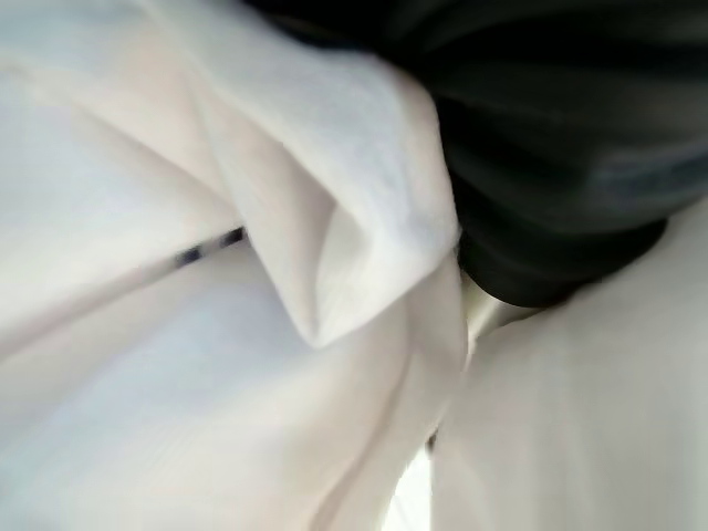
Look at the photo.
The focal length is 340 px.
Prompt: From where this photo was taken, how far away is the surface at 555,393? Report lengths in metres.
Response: Somewhere near 0.074 m.

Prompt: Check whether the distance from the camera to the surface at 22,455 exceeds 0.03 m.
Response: Yes.

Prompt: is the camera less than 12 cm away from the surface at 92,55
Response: Yes.

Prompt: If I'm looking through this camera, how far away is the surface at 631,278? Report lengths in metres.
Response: Approximately 0.066 m.

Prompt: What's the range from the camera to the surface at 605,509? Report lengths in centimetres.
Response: Looks like 6.4 cm.

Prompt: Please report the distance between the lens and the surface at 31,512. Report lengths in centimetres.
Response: The camera is 6.5 cm from the surface at 31,512.

